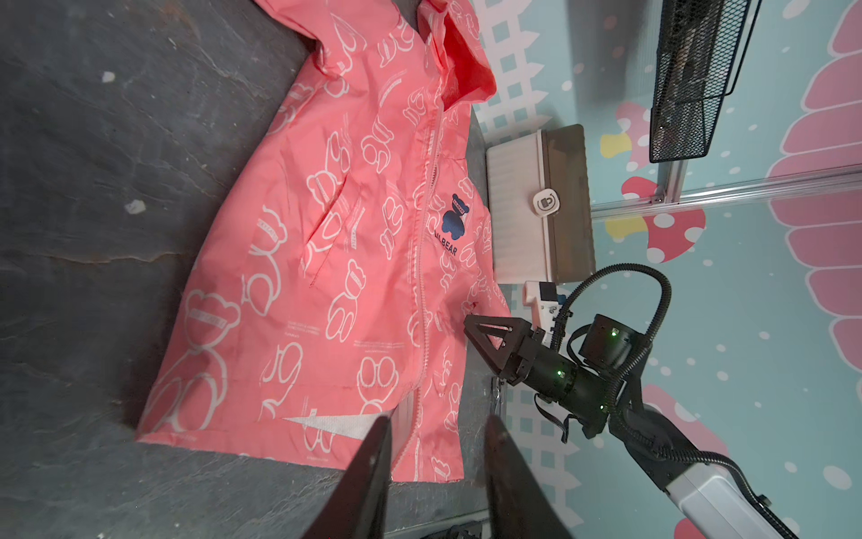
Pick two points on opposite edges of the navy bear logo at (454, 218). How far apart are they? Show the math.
Real size ≈ 6.1 cm
Endpoints: (451, 235), (459, 198)
Apparent size = √((459 − 451)² + (235 − 198)²) = 38 px
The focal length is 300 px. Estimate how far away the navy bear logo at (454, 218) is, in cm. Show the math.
Distance = focal length × real size / apparent size = 300 × 6.1 / 38 = 48.2 cm
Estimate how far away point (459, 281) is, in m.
0.48
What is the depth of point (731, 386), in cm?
63.0
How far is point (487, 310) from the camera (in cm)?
57.9
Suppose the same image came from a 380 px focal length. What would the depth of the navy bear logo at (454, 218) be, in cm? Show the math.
Distance = focal length × real size / apparent size = 380 × 6.1 / 38 = 61.0 cm
